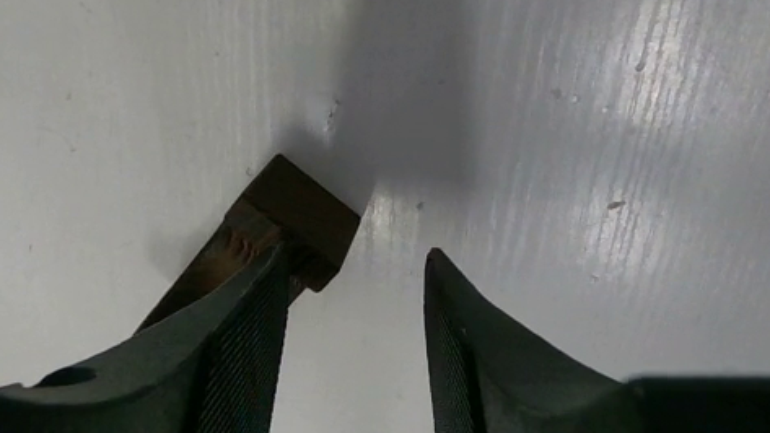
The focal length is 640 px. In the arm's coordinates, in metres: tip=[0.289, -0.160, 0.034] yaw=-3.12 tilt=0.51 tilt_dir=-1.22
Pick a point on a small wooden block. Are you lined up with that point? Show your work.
Small wooden block: pixel (298, 214)
Where the gripper would land: (377, 205)
Error right in the image: about -0.018 m
Error up in the image: about 0.002 m
Image right, in the arm's axes = (cos(yaw), sin(yaw)) = (cos(-3.12), sin(-3.12)) = (-1.000, -0.022)
Image up, in the arm's axes = (-sin(yaw), cos(yaw)) = (0.022, -1.000)
Move = error right * image right + error up * image up = -0.018 * (-1.000, -0.022) + 0.002 * (0.022, -1.000) = (0.018, -0.002) m
Target = tip + move = (0.289, -0.160) + (0.018, -0.002) = (0.307, -0.162) m
Distance to move = sqrt(0.018^2 + (-0.002)^2) = 0.018 m
Lined up (within 0.02 m)? 0.018 < 0.02, so yes
